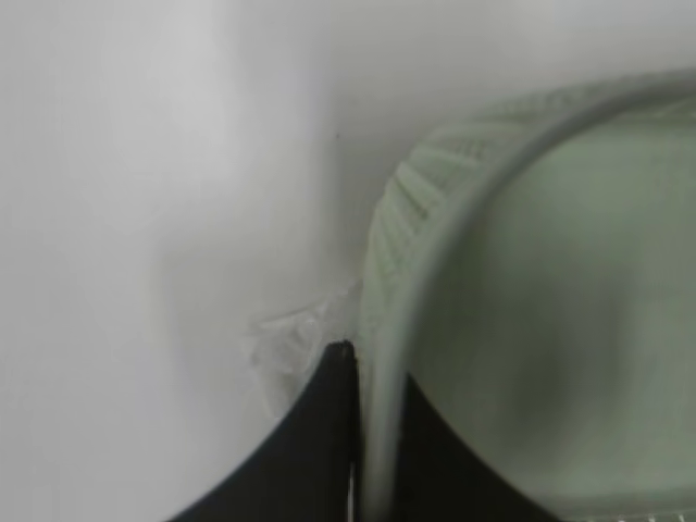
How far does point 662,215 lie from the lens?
0.550 feet

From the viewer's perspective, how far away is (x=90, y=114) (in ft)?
0.526

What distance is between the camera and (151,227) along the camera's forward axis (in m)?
0.173

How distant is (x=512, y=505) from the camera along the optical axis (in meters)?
0.064

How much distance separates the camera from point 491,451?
6.91 inches

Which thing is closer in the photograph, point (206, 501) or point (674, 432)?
point (206, 501)

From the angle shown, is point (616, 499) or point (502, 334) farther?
point (616, 499)

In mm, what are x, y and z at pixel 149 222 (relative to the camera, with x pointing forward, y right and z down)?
(172, -65, -8)

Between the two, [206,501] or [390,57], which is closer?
[206,501]

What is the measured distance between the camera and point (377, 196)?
0.574 feet

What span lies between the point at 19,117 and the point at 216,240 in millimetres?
67

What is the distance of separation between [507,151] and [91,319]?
14.7cm

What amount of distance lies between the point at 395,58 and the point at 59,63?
9.8 centimetres

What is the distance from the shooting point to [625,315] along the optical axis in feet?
0.567

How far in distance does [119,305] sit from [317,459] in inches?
5.06

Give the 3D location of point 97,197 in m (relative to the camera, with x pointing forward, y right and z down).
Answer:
(0.168, -0.080, -0.015)

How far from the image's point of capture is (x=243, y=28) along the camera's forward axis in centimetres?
15.6
